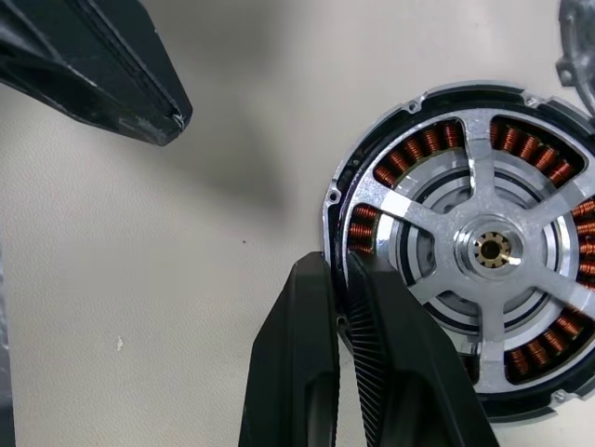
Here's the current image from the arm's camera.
Could you estimate how far the spoked rotor located at (483, 246) is from the camera in cm? 9
What's the camera's distance to pixel (353, 96) in cm? 13
Depth estimate for pixel (346, 82), please. (in cm) 13
